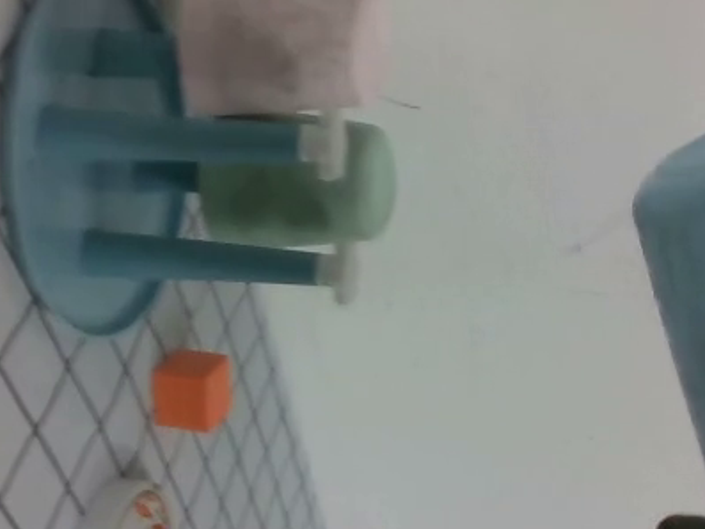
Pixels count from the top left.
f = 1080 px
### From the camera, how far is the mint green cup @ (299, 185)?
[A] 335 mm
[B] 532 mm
B

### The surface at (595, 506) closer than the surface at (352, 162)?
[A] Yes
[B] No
B

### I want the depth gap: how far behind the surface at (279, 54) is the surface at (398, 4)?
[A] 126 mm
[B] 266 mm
A

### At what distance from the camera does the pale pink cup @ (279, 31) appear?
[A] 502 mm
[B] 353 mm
A

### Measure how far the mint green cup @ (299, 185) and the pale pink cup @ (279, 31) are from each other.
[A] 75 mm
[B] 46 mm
A

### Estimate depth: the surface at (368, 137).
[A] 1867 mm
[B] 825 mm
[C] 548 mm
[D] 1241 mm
C

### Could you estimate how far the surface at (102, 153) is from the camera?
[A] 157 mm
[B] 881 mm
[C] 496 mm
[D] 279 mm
C

